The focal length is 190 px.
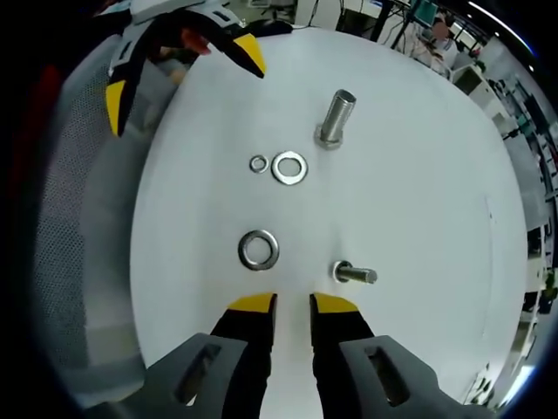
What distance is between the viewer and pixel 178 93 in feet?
0.642

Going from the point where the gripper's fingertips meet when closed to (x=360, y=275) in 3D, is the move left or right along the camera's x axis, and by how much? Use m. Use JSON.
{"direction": "right", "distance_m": 0.043}

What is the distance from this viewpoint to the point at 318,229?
164 mm

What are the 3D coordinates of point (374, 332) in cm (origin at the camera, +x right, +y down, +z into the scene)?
(9.0, 12.0, 14.3)

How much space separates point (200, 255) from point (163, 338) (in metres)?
0.108

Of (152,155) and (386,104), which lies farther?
(386,104)

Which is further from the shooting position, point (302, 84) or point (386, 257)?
point (302, 84)

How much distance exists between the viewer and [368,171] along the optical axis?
0.182 meters

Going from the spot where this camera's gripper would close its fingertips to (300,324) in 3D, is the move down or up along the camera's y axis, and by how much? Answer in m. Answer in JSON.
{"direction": "down", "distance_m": 0.037}

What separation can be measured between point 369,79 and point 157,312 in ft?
1.420

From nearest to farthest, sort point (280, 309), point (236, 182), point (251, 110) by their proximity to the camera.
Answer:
point (280, 309), point (236, 182), point (251, 110)

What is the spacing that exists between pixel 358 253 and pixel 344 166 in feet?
0.292

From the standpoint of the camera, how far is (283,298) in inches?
5.83

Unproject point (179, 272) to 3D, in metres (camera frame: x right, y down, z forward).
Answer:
(-0.099, 0.056, 0.146)

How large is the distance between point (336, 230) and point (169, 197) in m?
0.167

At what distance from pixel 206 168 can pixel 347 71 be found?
27.1cm

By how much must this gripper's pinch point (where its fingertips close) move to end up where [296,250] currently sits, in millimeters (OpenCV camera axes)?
(5, -29, 33)

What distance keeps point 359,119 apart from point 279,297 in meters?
0.222

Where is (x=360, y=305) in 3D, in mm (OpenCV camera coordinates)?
(71, 87, 149)

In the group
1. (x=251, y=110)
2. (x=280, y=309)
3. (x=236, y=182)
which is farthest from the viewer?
(x=251, y=110)

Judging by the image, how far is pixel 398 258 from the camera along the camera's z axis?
0.162m

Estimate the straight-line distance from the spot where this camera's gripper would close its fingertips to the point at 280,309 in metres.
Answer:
0.031

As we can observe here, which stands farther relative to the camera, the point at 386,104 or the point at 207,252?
the point at 386,104

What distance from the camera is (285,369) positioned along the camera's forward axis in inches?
5.13

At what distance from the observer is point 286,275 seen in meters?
0.153

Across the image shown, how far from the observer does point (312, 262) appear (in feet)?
0.514

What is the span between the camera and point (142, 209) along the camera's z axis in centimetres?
15.6
